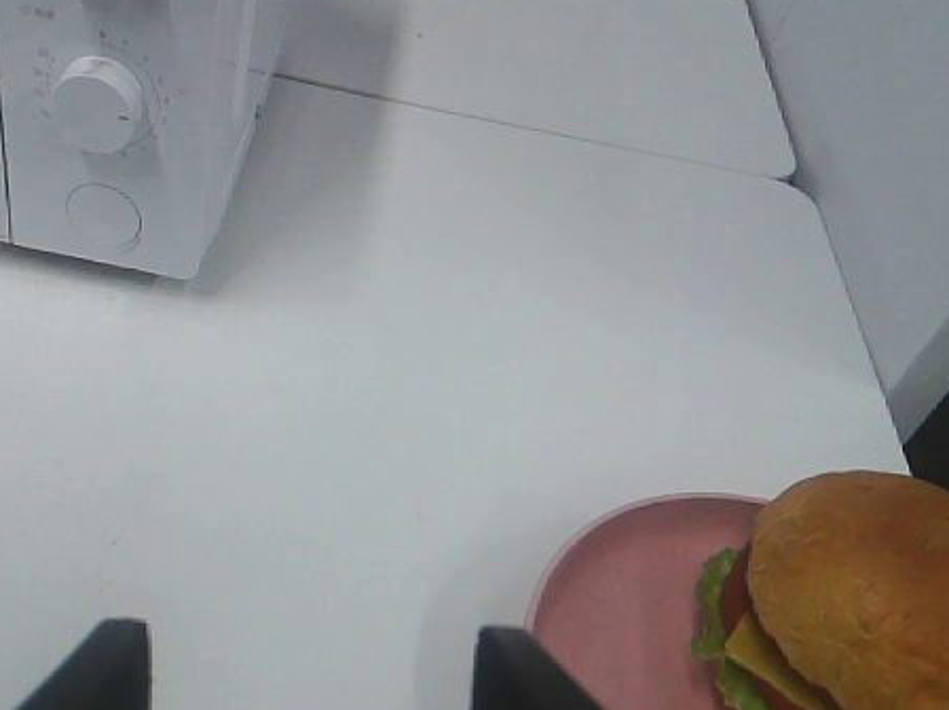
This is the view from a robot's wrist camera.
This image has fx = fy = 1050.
Query: State the lateral offset of the pink plate @ (611,613) with respect to the gripper tips. Give it in m.
Result: right 0.123
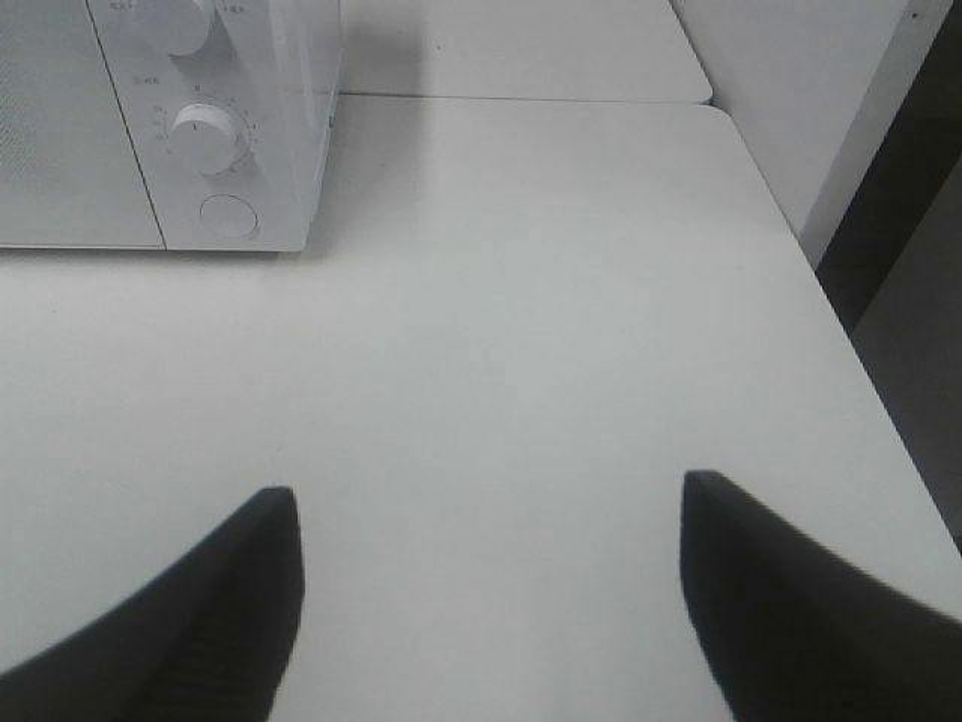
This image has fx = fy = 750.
Query: State the lateral offset of the round button @ (229,217) with respect to the gripper tips. Give it in m.
Result: left 0.155
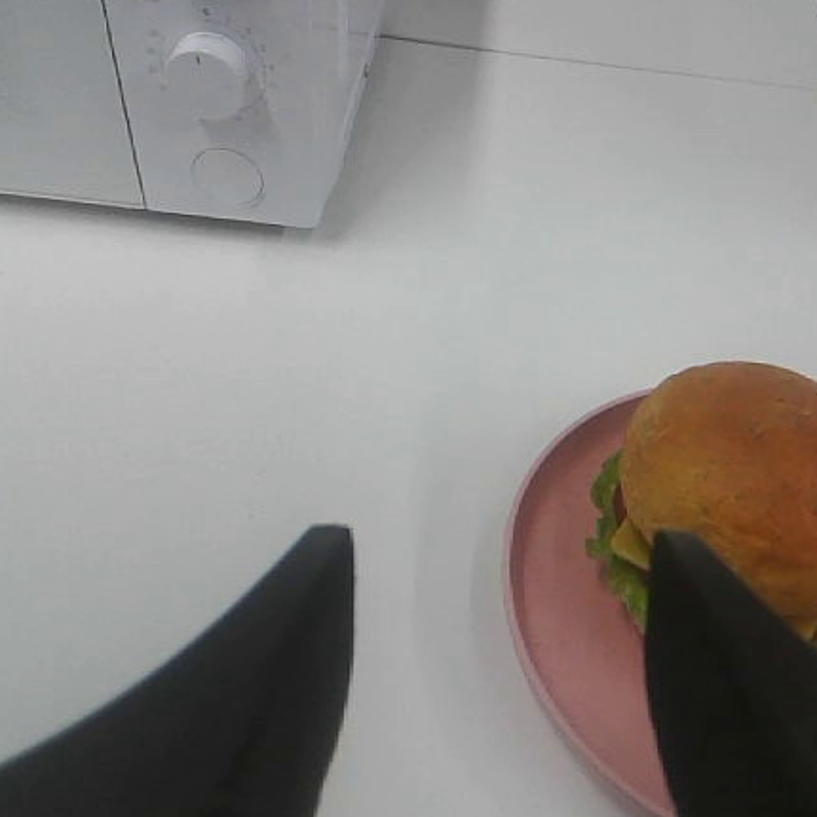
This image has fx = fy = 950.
Query: State the lateral offset of the round button @ (228,177) with respect to the gripper tips. Give it in m.
Result: left 0.136
